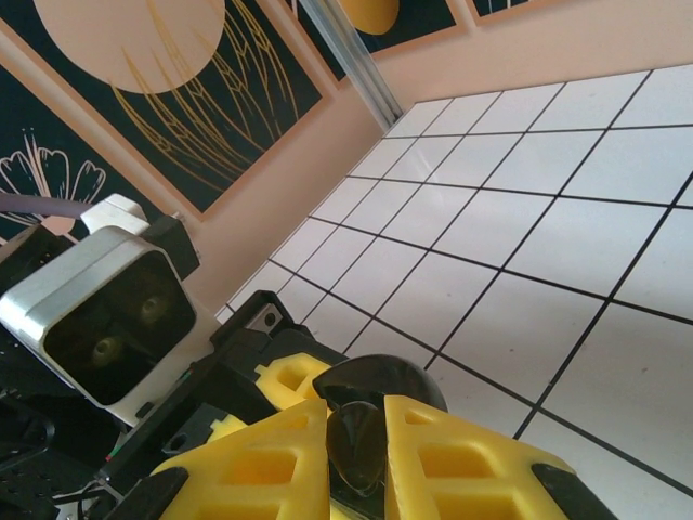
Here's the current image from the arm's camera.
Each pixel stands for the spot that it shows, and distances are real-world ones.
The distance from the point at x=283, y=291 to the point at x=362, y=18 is 485 millimeters.
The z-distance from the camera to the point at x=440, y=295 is 426 millimeters.
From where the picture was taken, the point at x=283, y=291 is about 613 millimeters away.
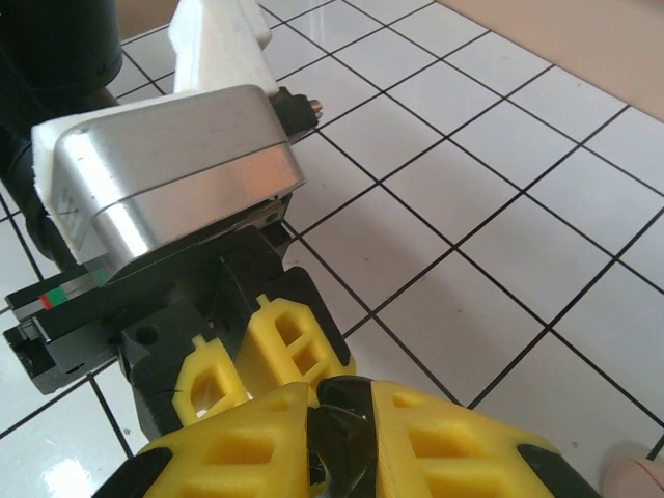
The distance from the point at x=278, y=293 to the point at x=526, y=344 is 257 millimeters.
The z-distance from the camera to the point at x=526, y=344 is 319 millimeters.
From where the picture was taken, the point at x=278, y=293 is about 136 millimeters away.
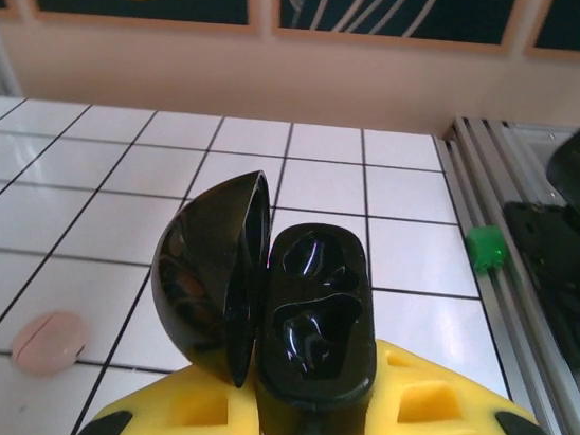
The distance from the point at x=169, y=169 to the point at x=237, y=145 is 96 millimeters.
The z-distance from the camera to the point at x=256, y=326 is 74 millimeters.
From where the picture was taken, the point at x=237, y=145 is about 551 millimeters away.
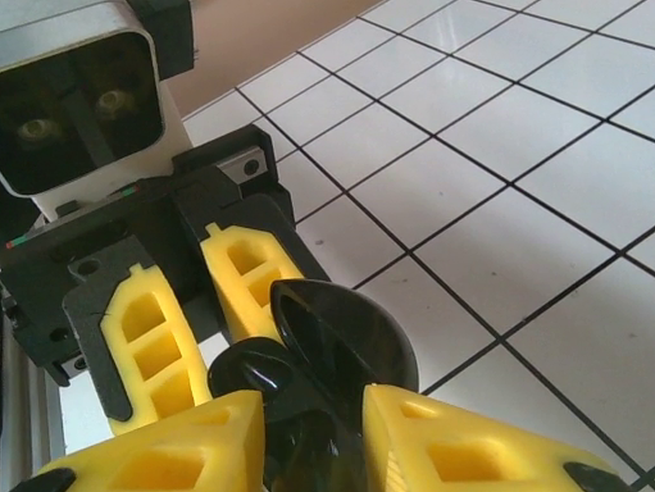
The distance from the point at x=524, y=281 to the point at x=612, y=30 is 316 millimeters.
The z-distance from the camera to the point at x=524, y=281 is 348 millimeters.
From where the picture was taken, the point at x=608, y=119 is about 422 millimeters away.
